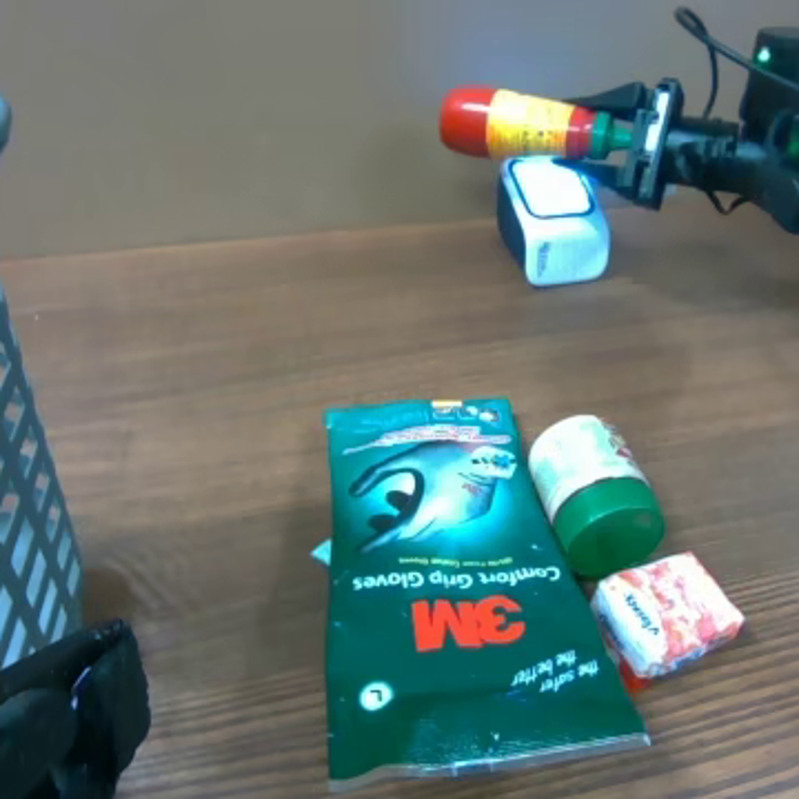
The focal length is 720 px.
How much do the fingers need to go left or right to get in line with the packet at (473, 680)? Answer in cm. Round it.
Left: 1cm
Find the depth of the green lid at (611, 518).
a: 25cm
b: 42cm
c: 15cm
b: 42cm
How far forward of the tool tip is the packet at (473, 680), along the tool axis?
a: 17cm
b: 11cm
a: 17cm
Measure how far the packet at (473, 680) sits above or below the gripper's centerline in the wrist view.
a: down: 19cm
b: up: 19cm
a: down: 19cm
